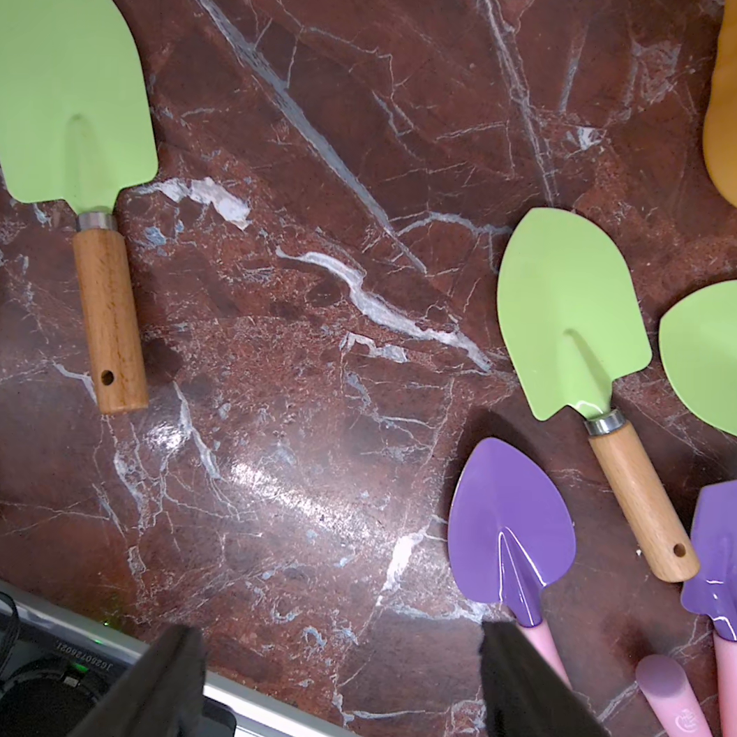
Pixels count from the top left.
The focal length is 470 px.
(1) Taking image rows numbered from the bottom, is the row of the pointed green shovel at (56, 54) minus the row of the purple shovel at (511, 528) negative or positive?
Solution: positive
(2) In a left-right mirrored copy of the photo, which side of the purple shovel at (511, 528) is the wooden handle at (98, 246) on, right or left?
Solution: right
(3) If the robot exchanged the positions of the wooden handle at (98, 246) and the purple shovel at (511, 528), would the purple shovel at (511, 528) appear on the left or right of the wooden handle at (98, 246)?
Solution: left
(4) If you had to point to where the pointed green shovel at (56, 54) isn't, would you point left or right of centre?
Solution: right
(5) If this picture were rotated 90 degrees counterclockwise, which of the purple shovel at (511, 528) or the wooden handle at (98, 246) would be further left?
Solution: the wooden handle
